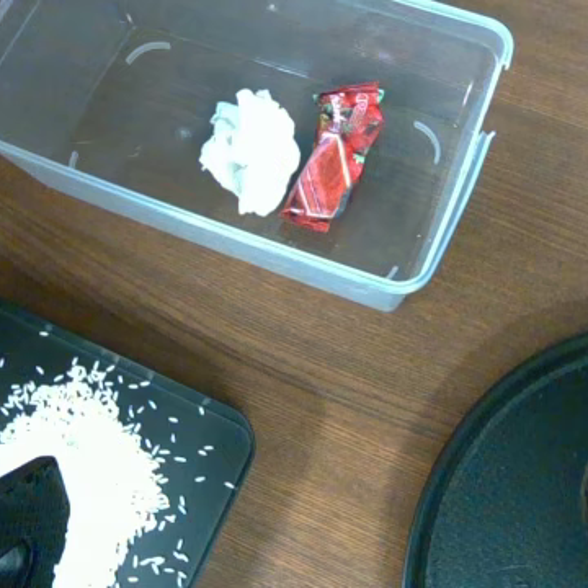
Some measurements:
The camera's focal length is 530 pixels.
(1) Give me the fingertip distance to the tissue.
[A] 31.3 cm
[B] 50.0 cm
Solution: A
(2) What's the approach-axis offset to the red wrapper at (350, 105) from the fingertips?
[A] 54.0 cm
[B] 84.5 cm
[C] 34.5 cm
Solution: C
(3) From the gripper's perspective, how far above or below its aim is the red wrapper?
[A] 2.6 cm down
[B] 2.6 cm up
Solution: B
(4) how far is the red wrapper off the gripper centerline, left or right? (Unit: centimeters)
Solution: 1.7 cm to the right.
